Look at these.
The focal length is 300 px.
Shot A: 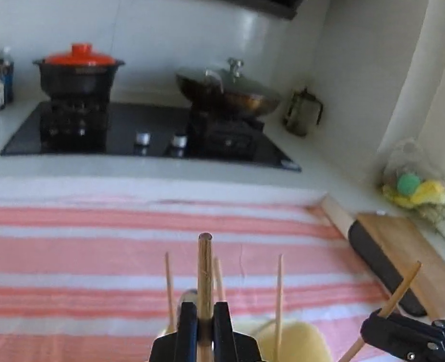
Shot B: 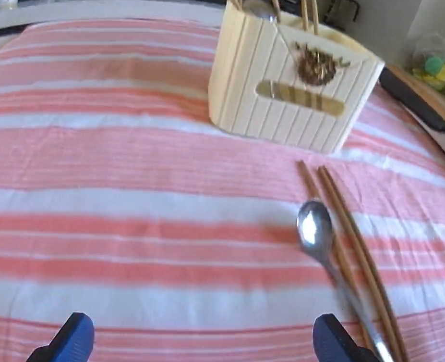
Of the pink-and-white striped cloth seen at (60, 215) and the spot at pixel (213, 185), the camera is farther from the spot at pixel (213, 185).
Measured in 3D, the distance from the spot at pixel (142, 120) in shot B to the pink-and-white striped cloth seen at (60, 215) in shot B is 13.8 centimeters.
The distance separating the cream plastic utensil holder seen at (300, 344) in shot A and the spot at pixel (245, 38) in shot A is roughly 106.5 centimeters.
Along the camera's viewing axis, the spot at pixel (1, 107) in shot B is 26.4 centimeters out.
